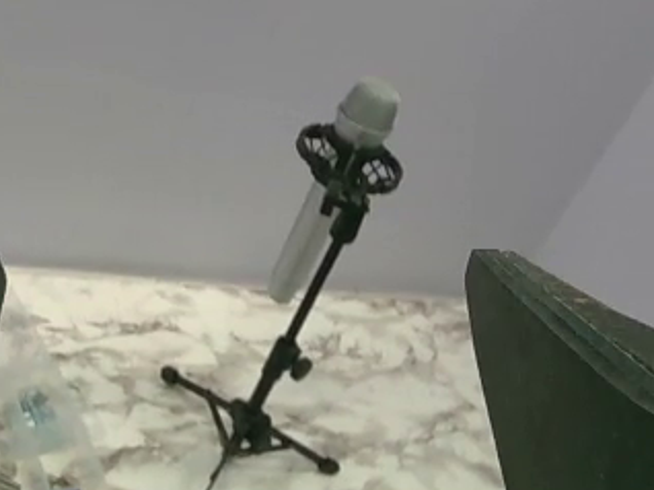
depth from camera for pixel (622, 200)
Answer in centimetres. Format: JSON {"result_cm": 109.6}
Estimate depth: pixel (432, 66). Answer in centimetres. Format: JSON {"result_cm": 91.1}
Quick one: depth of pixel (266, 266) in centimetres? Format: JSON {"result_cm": 101.1}
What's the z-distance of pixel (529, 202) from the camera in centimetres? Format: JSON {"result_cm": 113.3}
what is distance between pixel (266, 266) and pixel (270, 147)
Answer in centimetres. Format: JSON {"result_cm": 17.9}
